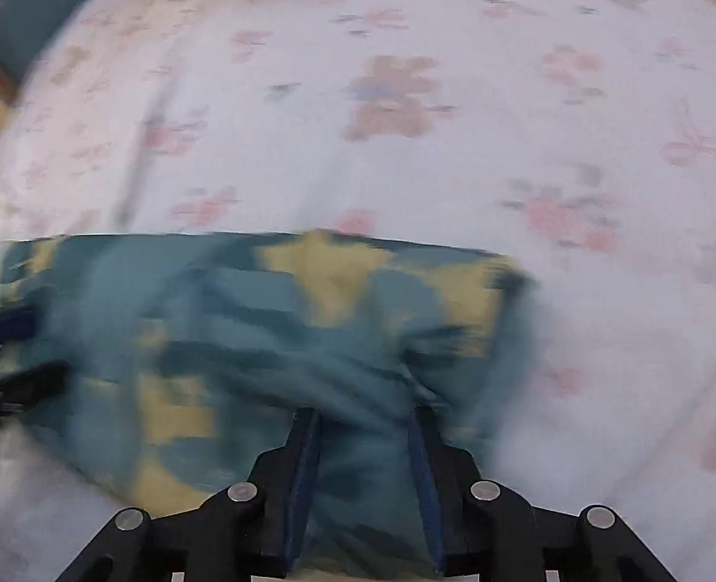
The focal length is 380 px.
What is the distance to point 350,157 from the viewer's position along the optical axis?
0.658 feet

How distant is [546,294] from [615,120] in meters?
0.13

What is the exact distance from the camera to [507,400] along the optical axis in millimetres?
143

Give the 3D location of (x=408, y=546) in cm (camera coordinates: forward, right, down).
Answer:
(11.3, 1.7, 8.9)

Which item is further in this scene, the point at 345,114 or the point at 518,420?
the point at 345,114

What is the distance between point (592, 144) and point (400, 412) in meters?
0.17

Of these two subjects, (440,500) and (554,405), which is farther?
(554,405)

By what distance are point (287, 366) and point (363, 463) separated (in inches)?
1.71

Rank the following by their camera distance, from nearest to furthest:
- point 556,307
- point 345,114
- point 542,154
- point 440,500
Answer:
point 440,500 → point 556,307 → point 542,154 → point 345,114

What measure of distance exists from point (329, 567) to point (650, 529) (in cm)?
14.1

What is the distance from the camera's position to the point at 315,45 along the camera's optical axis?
24.2cm

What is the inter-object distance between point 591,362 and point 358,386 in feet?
0.33

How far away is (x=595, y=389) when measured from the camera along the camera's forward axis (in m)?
0.14

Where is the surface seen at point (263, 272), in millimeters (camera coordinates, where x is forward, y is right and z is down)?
(150, -37, -8)

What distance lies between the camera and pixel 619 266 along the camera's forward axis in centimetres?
14.9

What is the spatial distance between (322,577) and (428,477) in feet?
0.31

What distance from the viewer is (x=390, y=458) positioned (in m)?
0.12

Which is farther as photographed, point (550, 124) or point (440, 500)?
point (550, 124)

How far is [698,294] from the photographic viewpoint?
0.442ft

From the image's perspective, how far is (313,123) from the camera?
8.48 inches

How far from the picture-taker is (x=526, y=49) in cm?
20.3

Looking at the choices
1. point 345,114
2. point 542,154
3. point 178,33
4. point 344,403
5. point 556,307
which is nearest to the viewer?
point 344,403

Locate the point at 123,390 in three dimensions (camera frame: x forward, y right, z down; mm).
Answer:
(154, -112, 45)
